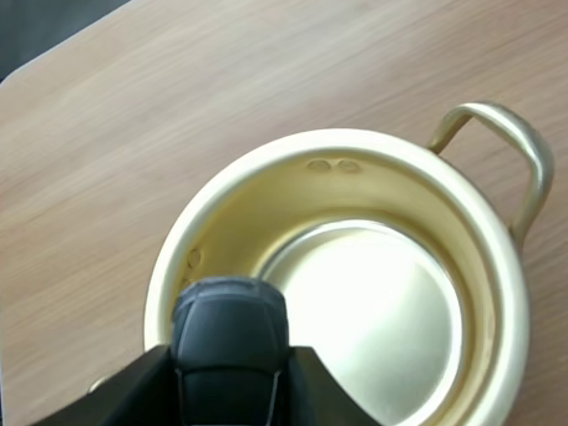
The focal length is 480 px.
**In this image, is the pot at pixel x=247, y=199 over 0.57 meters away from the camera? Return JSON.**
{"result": false}

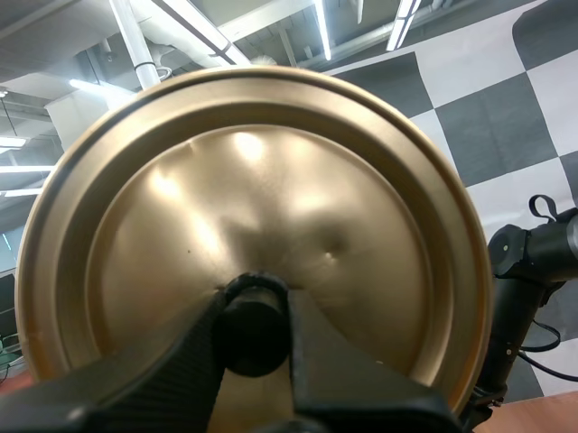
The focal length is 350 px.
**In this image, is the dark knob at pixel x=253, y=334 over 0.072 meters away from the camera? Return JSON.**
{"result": true}

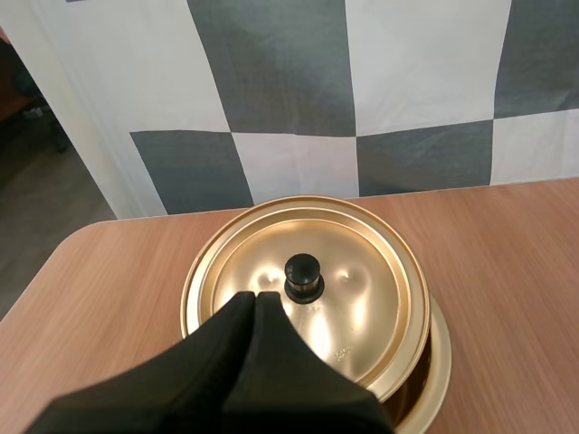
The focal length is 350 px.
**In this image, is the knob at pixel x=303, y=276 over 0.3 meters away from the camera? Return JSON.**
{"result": false}

